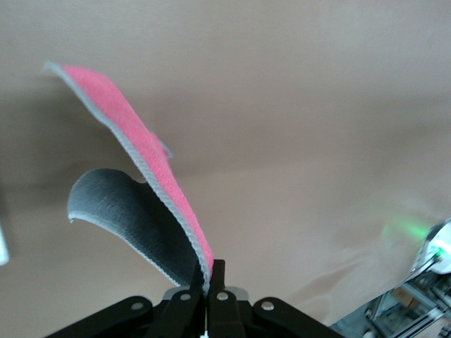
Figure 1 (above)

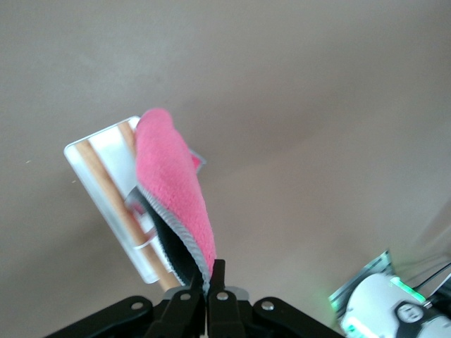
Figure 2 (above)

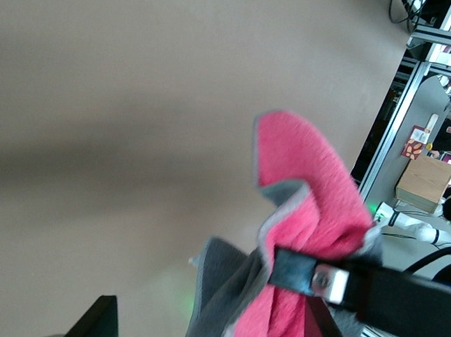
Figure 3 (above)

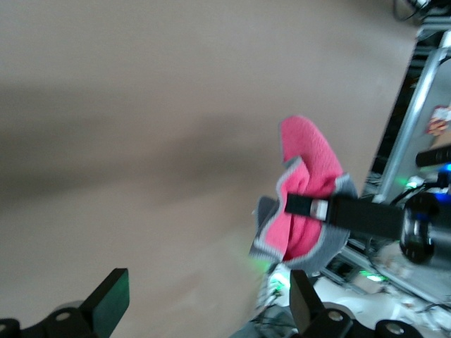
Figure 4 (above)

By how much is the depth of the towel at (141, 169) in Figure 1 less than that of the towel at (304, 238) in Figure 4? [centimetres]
17.5 cm
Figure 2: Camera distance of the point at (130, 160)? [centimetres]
Approx. 38.1 cm
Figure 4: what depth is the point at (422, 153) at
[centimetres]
Approx. 34.5 cm
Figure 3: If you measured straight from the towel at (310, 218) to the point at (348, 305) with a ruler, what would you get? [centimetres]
Approx. 3.8 cm
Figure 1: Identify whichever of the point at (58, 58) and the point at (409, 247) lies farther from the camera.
The point at (409, 247)
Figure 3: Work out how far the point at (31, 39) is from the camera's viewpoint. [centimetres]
Approx. 30.6 cm
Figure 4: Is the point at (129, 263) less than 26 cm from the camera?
No
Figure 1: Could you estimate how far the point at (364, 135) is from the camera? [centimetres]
Approx. 62.1 cm
